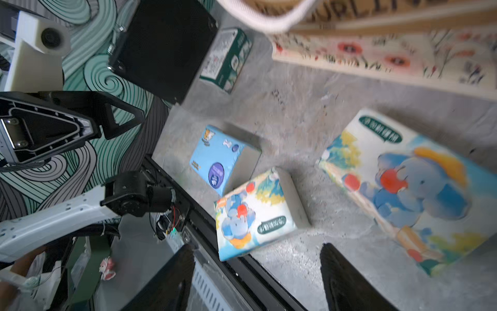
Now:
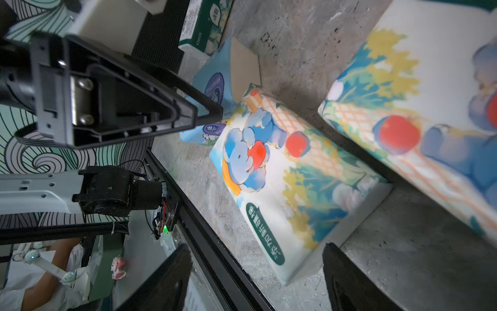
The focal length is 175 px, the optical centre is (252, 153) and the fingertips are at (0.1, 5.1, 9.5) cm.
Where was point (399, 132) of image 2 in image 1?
[352, 181]
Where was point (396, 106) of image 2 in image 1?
[351, 170]
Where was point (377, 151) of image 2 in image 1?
[343, 188]
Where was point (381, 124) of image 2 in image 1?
[345, 176]
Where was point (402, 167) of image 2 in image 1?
[353, 197]
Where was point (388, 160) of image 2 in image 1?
[348, 193]
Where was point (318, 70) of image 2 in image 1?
[312, 129]
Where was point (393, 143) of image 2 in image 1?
[349, 186]
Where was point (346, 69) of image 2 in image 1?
[331, 145]
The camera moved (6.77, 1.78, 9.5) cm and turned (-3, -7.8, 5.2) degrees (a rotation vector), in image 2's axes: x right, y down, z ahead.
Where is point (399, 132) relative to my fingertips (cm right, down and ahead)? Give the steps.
In image 1: (352, 181)
Lens distortion: small, but non-square pixels can throw off triangulation
Estimated depth ≈ 8.4 cm
Right of the camera = (x - centre x) · depth / focal length = (399 - 252) · 8.4 / 175 = 7.1 cm
Down from the camera = (y - centre y) · depth / focal length = (132 - 153) · 8.4 / 175 = -1.0 cm
From the fingertips = (right, down, depth) - fingertips = (7.1, -1.0, 8.4) - (0.1, 5.1, 9.5) = (7.0, -6.1, -1.1) cm
Is that point where the fingertips would close? no
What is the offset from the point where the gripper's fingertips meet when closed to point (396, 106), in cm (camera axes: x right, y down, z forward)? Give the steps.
In image 1: (351, 170)
Lens distortion: small, but non-square pixels can throw off triangulation
Estimated depth ≈ 8.7 cm
Right of the camera = (x - centre x) · depth / focal length = (396 - 252) · 8.7 / 175 = 7.2 cm
Down from the camera = (y - centre y) · depth / focal length = (106 - 153) · 8.7 / 175 = -2.3 cm
From the fingertips = (right, down, depth) - fingertips = (7.2, -2.3, 8.7) - (0.1, 5.1, 9.5) = (7.1, -7.4, -0.8) cm
Is that point where the fingertips would close? no
